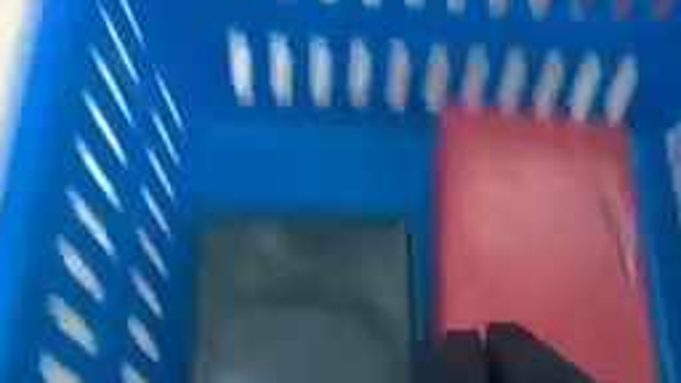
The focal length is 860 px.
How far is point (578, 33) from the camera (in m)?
0.15
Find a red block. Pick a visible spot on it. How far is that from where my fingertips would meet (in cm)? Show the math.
Where the fingertips would meet: pixel (490, 360), depth ≈ 11.0 cm
Red block: pixel (538, 227), depth ≈ 15.4 cm
Forward = object depth − fingertip depth = 15.4 − 11.0 = 4.4 cm
Right of the fingertips ≈ 1.3 cm
Down from the fingertips ≈ -1.6 cm
Total distance = √(forward² + right² + down²) = √(4.4² + 1.3² + (-1.6)²) = 4.9 cm
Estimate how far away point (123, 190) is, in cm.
12.3
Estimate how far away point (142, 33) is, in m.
0.13
